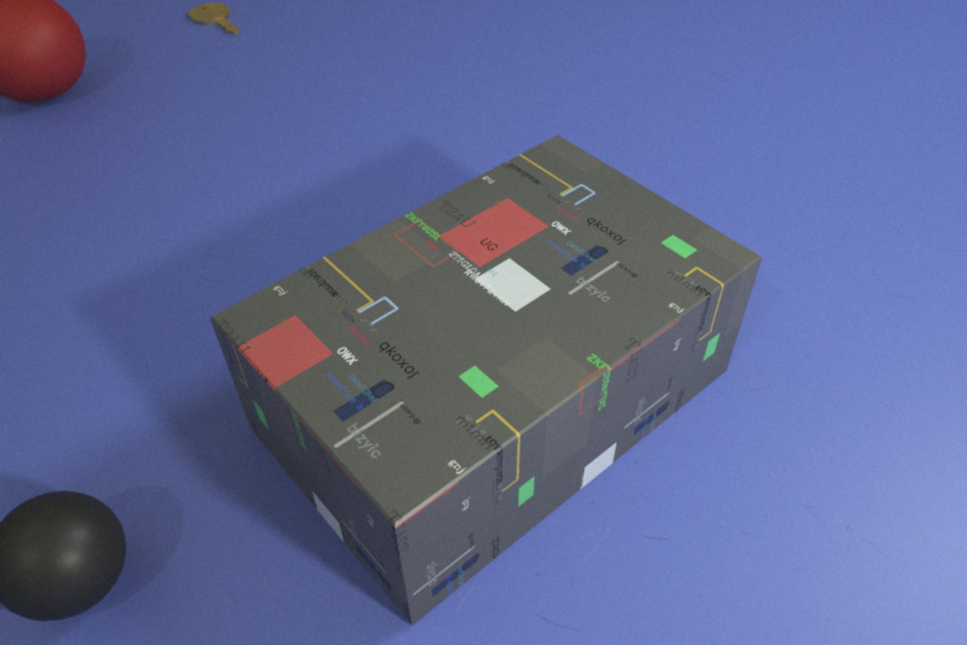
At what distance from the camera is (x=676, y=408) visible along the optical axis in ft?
1.04

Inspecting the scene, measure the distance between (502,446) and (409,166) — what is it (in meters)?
0.24

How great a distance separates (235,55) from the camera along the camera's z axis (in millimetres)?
520

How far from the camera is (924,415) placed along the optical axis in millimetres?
316

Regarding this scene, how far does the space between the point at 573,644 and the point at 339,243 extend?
21.8 cm

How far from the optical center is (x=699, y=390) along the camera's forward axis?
0.32 metres

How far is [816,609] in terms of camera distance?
263 mm

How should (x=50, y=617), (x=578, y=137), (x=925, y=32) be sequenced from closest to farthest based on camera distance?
(x=50, y=617) < (x=578, y=137) < (x=925, y=32)

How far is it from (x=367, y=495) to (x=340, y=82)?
0.34 m

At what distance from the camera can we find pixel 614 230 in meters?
0.30

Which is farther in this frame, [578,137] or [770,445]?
[578,137]

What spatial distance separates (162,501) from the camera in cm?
29.3

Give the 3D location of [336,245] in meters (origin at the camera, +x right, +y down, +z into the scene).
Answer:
(-0.071, -0.037, 0.390)

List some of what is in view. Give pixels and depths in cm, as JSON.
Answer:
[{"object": "key", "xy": [213, 16], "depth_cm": 55.0}]

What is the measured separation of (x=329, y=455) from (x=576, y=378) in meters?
0.08

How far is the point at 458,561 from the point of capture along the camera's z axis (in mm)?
256

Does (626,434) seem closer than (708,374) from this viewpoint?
Yes

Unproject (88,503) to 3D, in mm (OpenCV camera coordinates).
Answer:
(-125, 57, 256)
